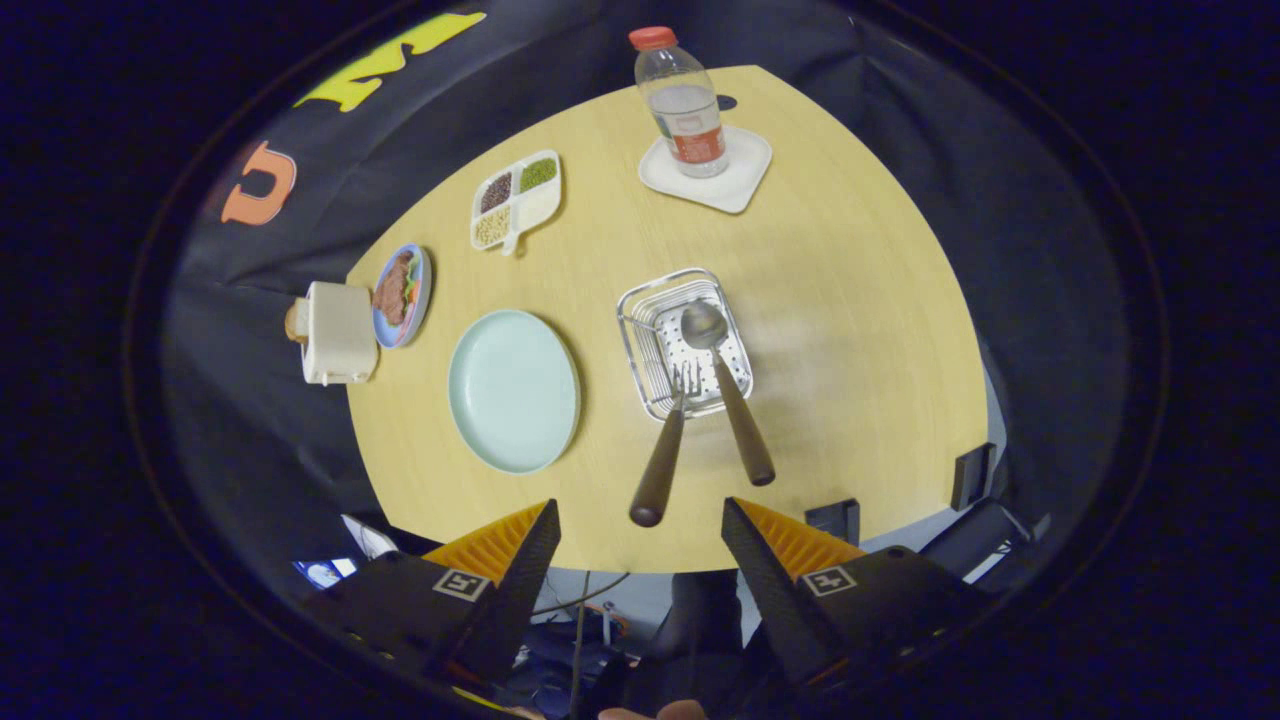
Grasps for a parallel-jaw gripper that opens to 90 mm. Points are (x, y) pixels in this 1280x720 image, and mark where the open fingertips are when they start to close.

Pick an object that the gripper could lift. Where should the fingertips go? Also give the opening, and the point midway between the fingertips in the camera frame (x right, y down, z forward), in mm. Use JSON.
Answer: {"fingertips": [[524, 386], [582, 352]], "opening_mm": 90, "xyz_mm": [-108, 7, 345]}

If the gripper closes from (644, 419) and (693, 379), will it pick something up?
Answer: No

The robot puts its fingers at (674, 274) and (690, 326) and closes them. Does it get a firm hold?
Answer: No

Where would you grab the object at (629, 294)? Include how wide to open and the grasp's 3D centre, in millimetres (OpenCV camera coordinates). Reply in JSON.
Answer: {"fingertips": [[665, 263], [673, 311]], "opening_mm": 49, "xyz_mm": [16, -74, 258]}

